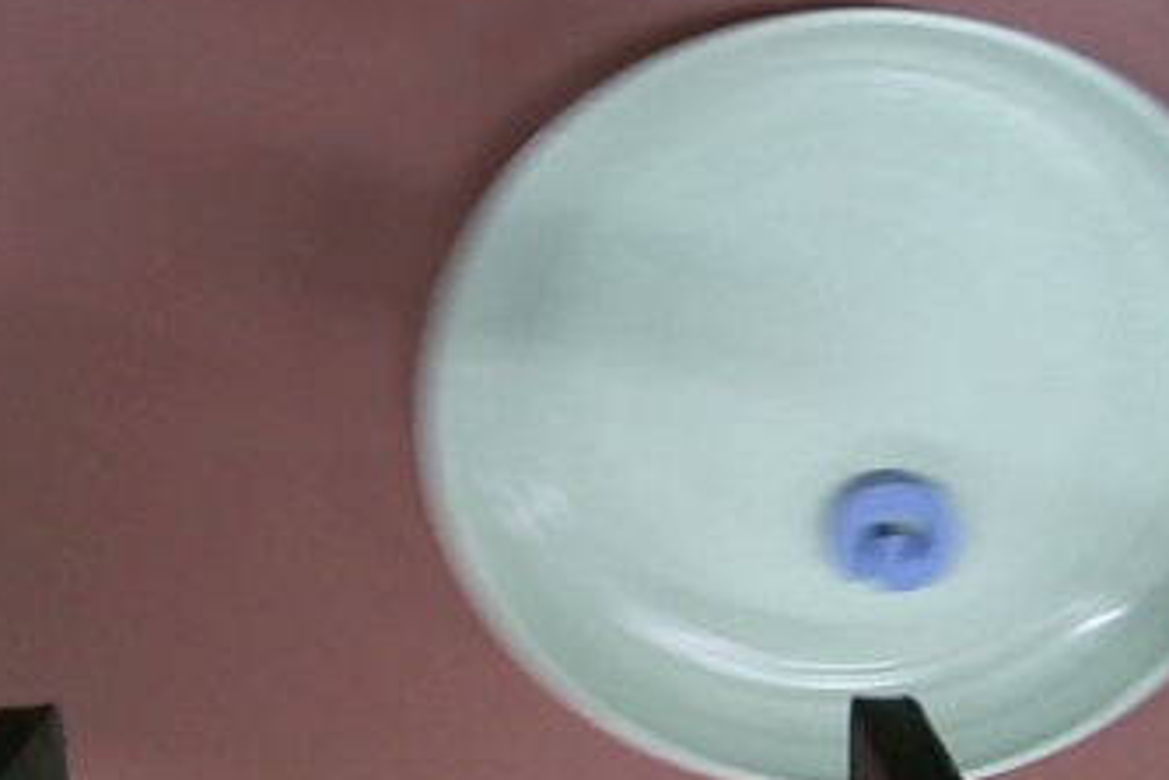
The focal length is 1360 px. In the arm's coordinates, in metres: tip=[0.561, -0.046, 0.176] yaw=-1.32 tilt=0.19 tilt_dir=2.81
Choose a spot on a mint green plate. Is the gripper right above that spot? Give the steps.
Mint green plate: pixel (575, 260)
Where the gripper would land: (569, 285)
Error right in the picture ≈ 0.002 m
Error up in the picture ≈ 0.007 m
Picture right, in the arm's axes = (cos(yaw), sin(yaw)) = (cos(-1.32), sin(-1.32)) = (0.248, -0.969)
Picture up, in the arm's axes = (-sin(yaw), cos(yaw)) = (0.969, 0.248)
Move = error right * picture right + error up * picture up = 0.002 * (0.248, -0.969) + 0.007 * (0.969, 0.248) = (0.007, 0.000) m
Target = tip + move = (0.561, -0.046) + (0.007, 0.000) = (0.568, -0.046) m
Length of the move = sqrt(0.007^2 + 0.000^2) = 0.007 m
Lined up (within 0.02 m)? 0.007 < 0.02, so yes
